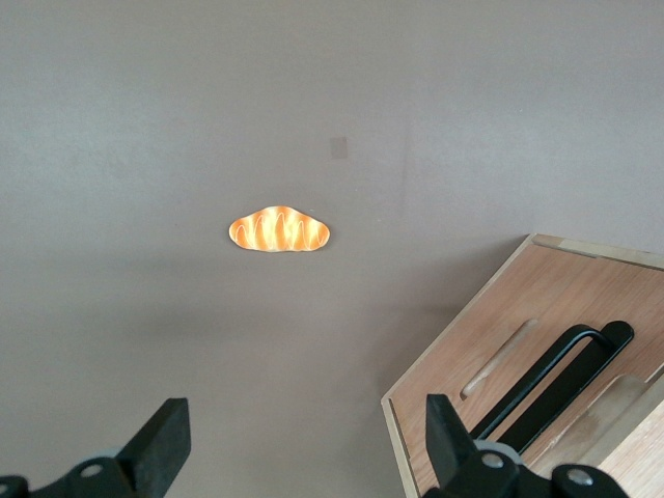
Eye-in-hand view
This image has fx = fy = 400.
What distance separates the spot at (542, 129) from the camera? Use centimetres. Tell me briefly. Somewhere near 55.2 centimetres.
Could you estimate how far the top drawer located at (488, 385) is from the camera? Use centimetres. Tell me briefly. Roughly 42.1 centimetres from the viewpoint.
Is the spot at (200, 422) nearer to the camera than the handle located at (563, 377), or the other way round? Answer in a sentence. It's the handle located at (563, 377).
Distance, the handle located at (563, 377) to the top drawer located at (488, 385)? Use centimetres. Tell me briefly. Roughly 9.3 centimetres.
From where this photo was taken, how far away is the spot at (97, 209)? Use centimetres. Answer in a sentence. It's about 54.5 centimetres away.
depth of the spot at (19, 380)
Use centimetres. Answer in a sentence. It's 57.9 centimetres away.
